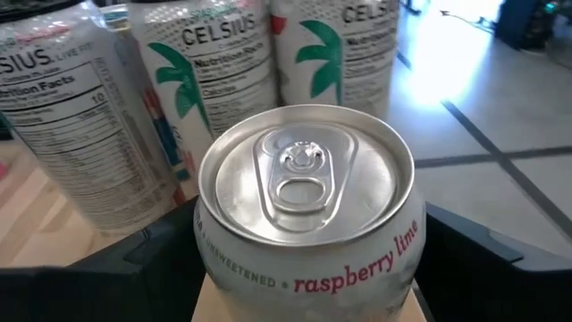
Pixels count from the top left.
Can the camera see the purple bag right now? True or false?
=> False.
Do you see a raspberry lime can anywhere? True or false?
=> True.
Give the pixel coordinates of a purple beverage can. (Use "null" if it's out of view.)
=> null
